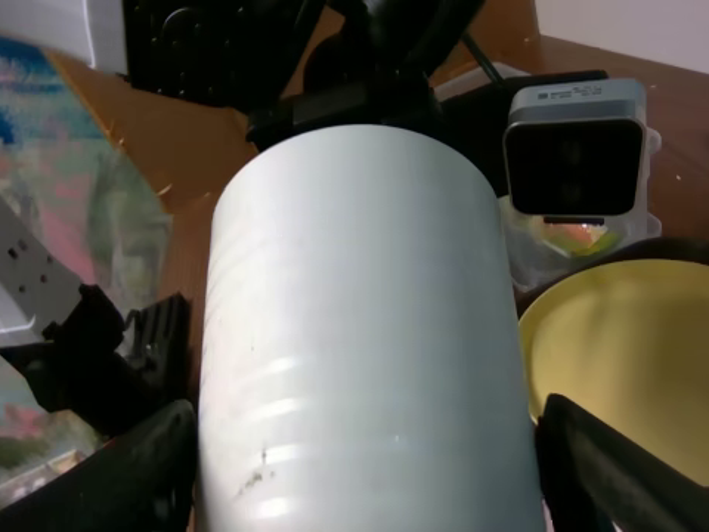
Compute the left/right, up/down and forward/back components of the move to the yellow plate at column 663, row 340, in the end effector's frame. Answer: right: 218 millimeters; down: 122 millimeters; forward: 219 millimeters
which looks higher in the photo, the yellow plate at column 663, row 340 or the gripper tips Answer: the yellow plate at column 663, row 340
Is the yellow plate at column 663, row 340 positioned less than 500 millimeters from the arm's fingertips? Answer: yes
